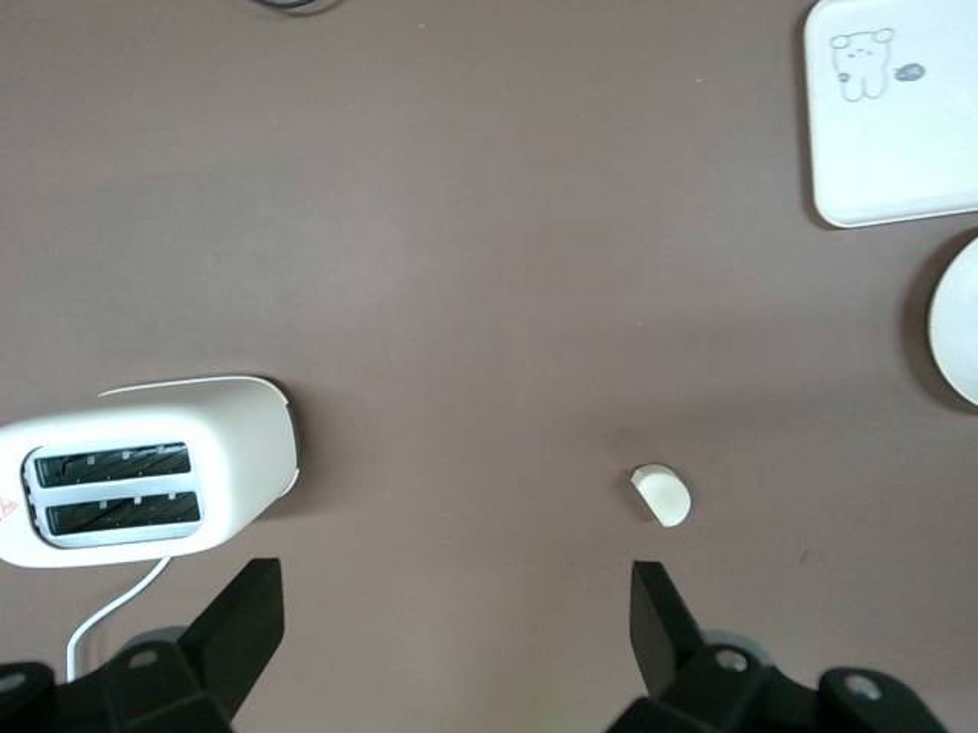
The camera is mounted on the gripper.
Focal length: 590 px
the bun longest visible dimension: 6.5cm.
width (the bun): 4.5cm.
distance between the bun seen at (663, 495) and the tray seen at (894, 115): 43.8cm.
